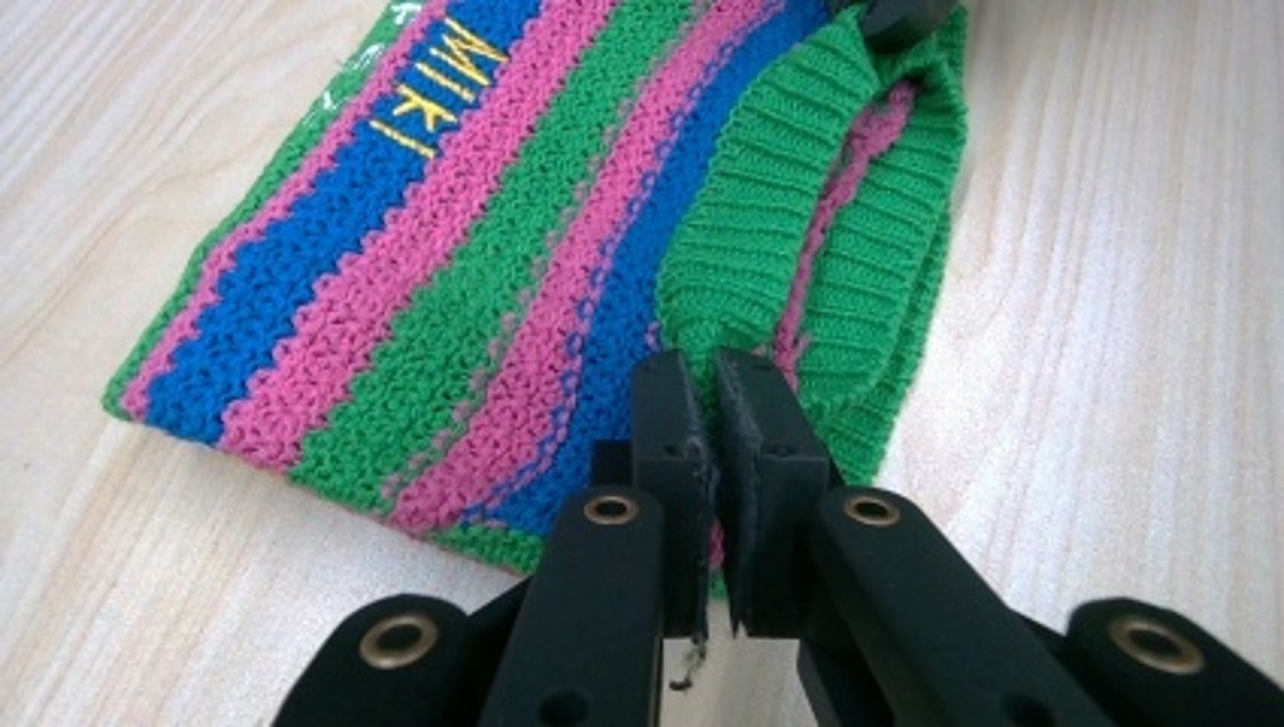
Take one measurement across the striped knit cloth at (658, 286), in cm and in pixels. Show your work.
Actual span ≈ 12.7 cm
Edge pixels: (180, 286), (937, 286)
Apparent span = 937 - 180 = 757 px
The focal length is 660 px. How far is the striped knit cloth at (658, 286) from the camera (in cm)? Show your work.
Depth = focal length × actual span / apparent span = 660 × 12.7 / 757 = 11.1 cm
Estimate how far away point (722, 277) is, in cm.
10.3
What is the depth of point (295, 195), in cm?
10.8
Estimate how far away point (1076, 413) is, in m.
0.122
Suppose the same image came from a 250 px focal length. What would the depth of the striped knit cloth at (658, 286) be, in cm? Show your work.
Depth = focal length × actual span / apparent span = 250 × 12.7 / 757 = 4.2 cm
